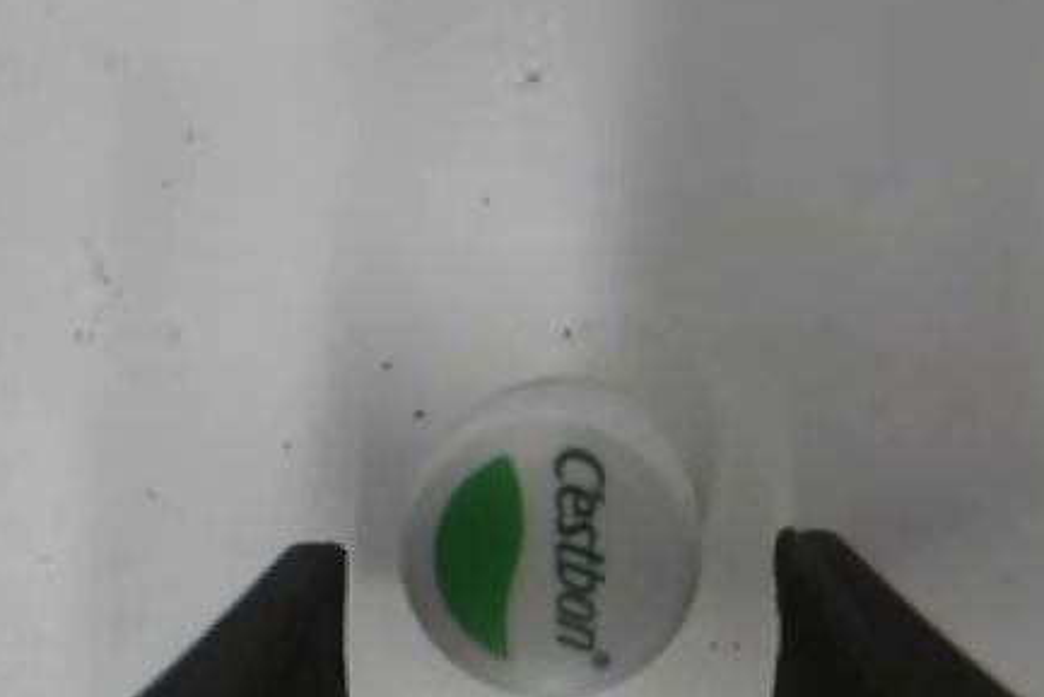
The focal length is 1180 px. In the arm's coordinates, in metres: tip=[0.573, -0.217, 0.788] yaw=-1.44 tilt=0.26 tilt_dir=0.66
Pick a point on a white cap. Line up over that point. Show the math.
White cap: pixel (548, 539)
Going straight down, the gripper lands at: (560, 634)
Gap right in the image ≈ 0.000 m
Gap up in the image ≈ 0.013 m
Image right, in the arm's axes = (cos(yaw), sin(yaw)) = (cos(-1.44), sin(-1.44)) = (0.130, -0.991)
Image up, in the arm's axes = (-sin(yaw), cos(yaw)) = (0.991, 0.130)
Move = gap right × image right + gap up × image up = 0.000 × (0.130, -0.991) + 0.013 × (0.991, 0.130) = (0.013, 0.002) m
New position = tip + move = (0.573, -0.217) + (0.013, 0.002) = (0.586, -0.215) m
Distance to move = √(0.013² + 0.002²) = 0.013 m
Lined up to begin with (within 0.02 m)? 0.013 < 0.02, so yes
